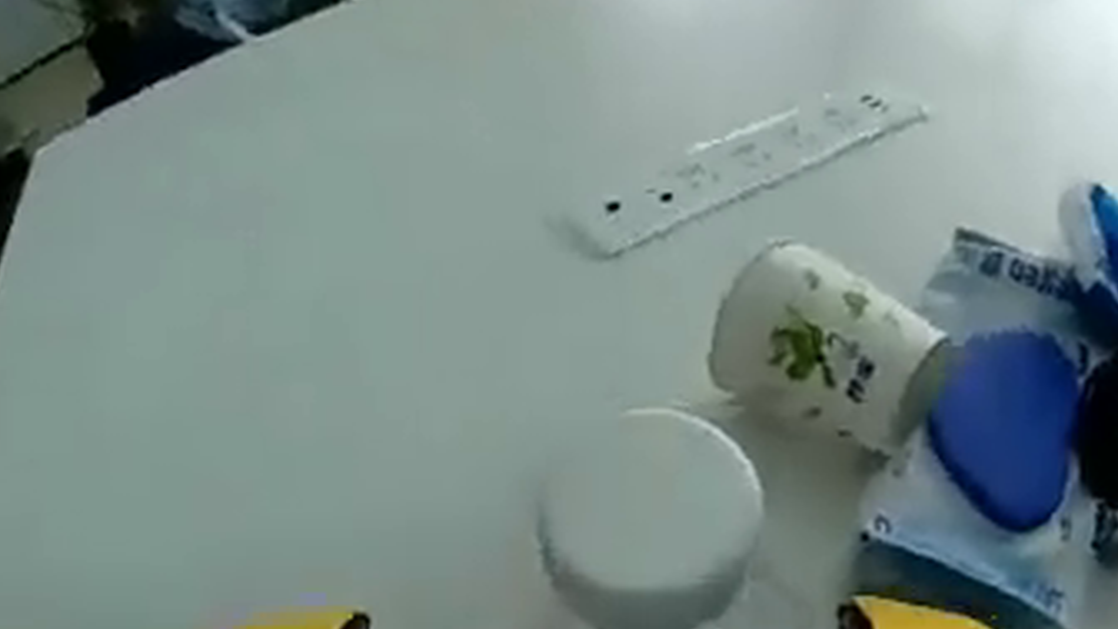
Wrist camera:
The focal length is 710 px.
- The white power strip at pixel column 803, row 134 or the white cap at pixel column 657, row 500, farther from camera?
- the white power strip
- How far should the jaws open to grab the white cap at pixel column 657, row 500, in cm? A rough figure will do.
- approximately 3 cm
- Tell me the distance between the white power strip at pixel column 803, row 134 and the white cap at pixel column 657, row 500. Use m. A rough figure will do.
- approximately 0.42 m
